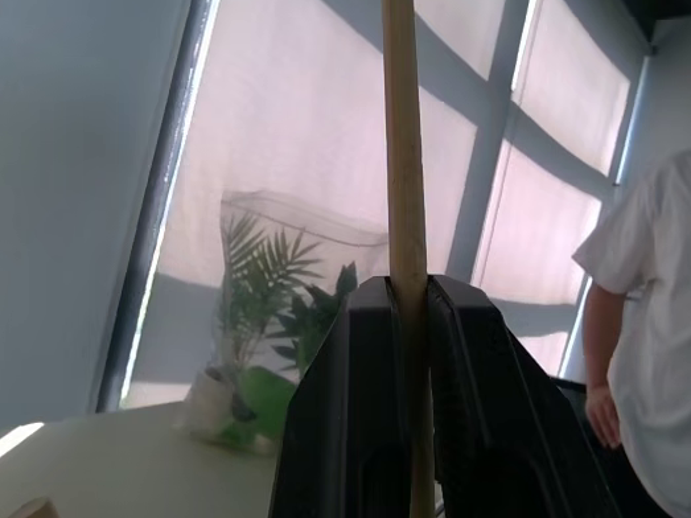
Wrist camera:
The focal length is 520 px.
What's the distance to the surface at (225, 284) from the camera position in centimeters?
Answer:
64.4
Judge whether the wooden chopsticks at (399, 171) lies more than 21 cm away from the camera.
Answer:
no
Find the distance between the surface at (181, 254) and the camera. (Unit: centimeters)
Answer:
101.1
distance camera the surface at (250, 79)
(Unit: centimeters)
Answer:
103.2
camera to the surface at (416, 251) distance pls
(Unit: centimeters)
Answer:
9.4
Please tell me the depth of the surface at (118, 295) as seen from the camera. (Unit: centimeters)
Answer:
94.3
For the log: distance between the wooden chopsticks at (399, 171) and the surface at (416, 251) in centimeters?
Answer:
1.5
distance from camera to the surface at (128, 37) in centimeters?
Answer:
85.6
